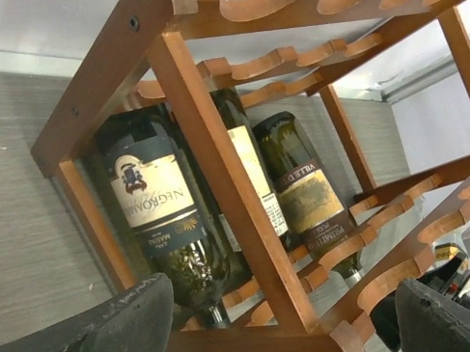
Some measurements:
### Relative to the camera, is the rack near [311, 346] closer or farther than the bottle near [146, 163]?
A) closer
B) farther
A) closer

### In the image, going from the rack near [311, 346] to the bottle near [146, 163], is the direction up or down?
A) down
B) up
B) up

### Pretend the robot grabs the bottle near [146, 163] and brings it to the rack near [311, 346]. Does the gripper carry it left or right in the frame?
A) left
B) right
B) right

